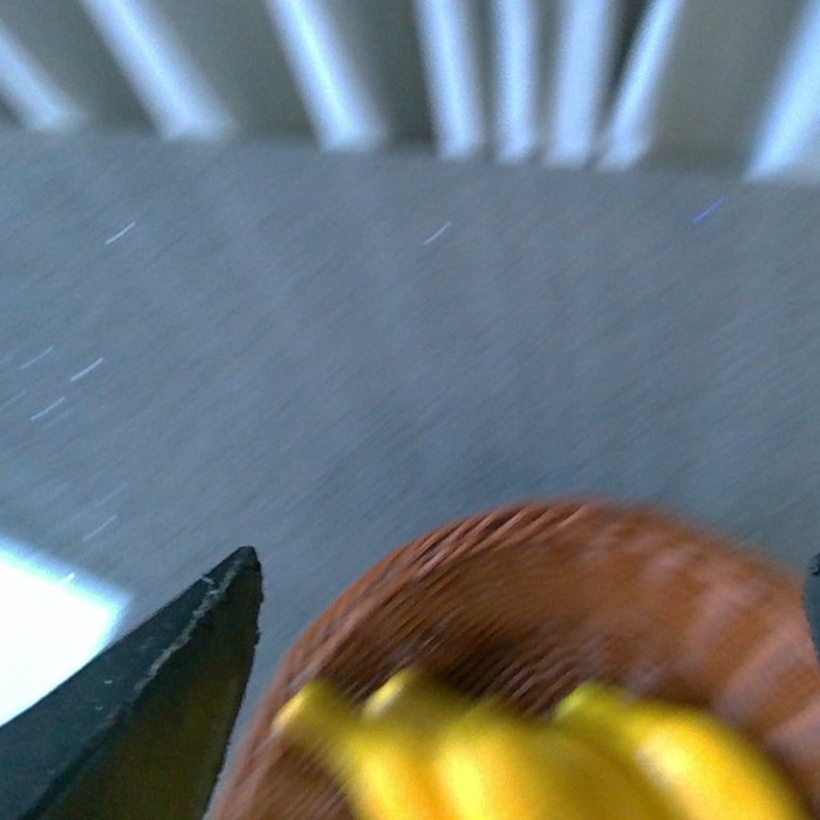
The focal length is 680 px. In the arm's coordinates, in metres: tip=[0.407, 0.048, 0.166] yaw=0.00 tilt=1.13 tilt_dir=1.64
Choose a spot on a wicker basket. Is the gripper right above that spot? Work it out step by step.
Wicker basket: at (530, 602)
Where the gripper would land: (560, 744)
Gap right in the picture ≈ -0.010 m
Gap up in the picture ≈ 0.059 m
Picture right, in the arm's axes = (cos(yaw), sin(yaw)) = (cos(0.00), sin(0.00)) = (1.000, 0.000)
Picture up, in the arm's axes = (-sin(yaw), cos(yaw)) = (0.000, 1.000)
Move = gap right × picture right + gap up × picture up = -0.010 × (1.000, 0.000) + 0.059 × (0.000, 1.000) = (-0.010, 0.059) m
New position = tip + move = (0.407, 0.048) + (-0.010, 0.059) = (0.397, 0.107) m
Distance to move = √((-0.010)² + 0.059²) = 0.060 m
Lined up (within 0.02 m)? 0.060 ≥ 0.02, so no
